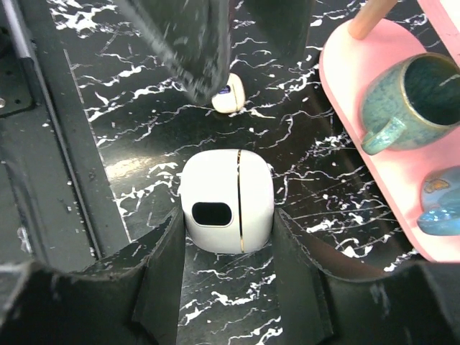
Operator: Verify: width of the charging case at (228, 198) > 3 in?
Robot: No.
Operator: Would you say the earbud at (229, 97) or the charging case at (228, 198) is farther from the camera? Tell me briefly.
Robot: Looks like the earbud.
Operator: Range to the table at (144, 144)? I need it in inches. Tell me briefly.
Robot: Around 14.3 in.
